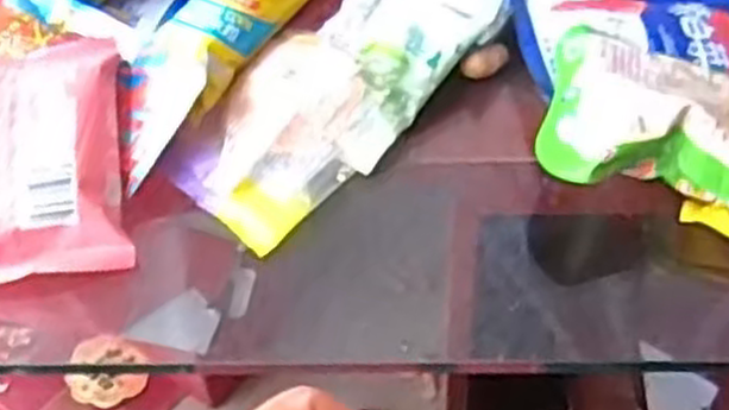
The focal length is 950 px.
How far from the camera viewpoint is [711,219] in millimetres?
457

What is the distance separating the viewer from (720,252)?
0.469 meters

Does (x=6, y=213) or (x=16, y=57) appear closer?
(x=6, y=213)

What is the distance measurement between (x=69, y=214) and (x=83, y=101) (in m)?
0.066

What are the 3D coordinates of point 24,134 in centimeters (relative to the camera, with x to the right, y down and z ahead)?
(-17.3, -3.6, 48.2)

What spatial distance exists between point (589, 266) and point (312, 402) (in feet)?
0.821

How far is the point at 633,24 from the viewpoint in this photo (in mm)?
532

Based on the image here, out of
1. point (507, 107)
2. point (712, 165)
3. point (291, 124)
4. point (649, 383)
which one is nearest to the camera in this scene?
point (712, 165)

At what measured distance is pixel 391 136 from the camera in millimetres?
502

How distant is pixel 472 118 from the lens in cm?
56.3

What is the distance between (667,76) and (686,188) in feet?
0.203

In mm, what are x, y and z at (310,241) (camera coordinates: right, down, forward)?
(-45, 31, 809)

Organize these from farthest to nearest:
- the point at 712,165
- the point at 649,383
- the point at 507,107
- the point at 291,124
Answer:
the point at 649,383 → the point at 507,107 → the point at 291,124 → the point at 712,165

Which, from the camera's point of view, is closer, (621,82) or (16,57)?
(621,82)

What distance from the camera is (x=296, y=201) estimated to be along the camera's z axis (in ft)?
1.598

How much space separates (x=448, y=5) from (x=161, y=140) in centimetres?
18.2

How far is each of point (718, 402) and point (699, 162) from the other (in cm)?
41.4

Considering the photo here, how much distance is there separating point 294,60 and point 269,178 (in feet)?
0.233

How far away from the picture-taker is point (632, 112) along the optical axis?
1.464 feet

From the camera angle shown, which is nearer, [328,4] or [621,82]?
[621,82]

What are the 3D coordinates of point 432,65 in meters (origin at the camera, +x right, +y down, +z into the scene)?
(0.037, -0.077, 0.523)

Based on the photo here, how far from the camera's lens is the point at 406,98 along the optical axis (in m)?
0.505

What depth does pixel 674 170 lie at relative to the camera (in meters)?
0.467
